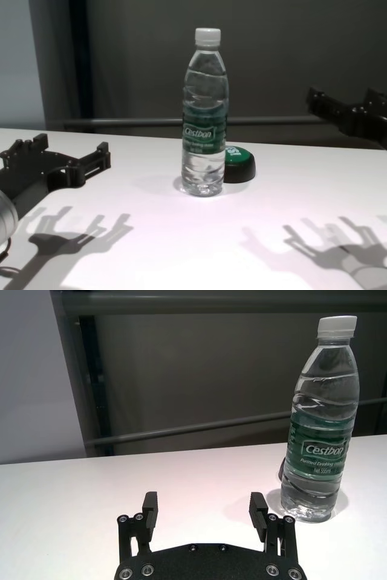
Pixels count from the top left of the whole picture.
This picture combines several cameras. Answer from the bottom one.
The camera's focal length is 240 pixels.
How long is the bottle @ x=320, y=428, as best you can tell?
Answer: 22.2 centimetres
